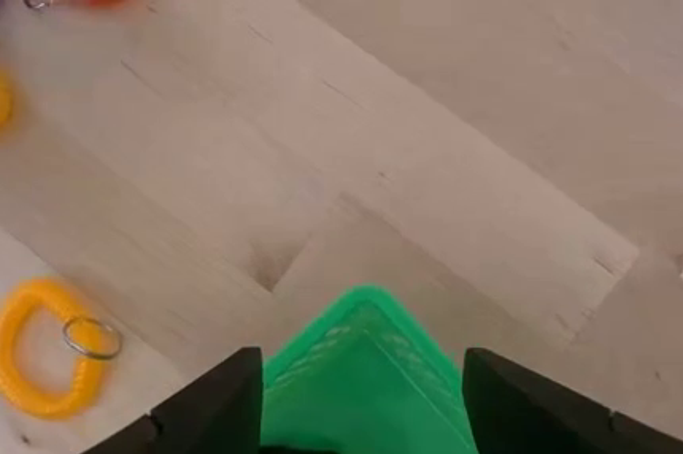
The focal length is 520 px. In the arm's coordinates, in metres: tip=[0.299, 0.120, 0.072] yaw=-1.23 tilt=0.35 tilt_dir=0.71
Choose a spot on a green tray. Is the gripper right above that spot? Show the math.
Green tray: at (361, 378)
Where the gripper would land: (381, 326)
Error right in the picture: about -0.007 m
Error up in the picture: about -0.021 m
Picture right, in the arm's axes = (cos(yaw), sin(yaw)) = (cos(-1.23), sin(-1.23)) = (0.334, -0.942)
Picture up, in the arm's axes = (-sin(yaw), cos(yaw)) = (0.942, 0.334)
Move = error right * picture right + error up * picture up = -0.007 * (0.334, -0.942) + (-0.021) * (0.942, 0.334) = (-0.022, 0.000) m
New position = tip + move = (0.299, 0.120) + (-0.022, 0.000) = (0.277, 0.120) m
Distance to move = sqrt((-0.022)^2 + 0.000^2) = 0.022 m
Lined up (within 0.02 m)? 0.022 >= 0.02, so no
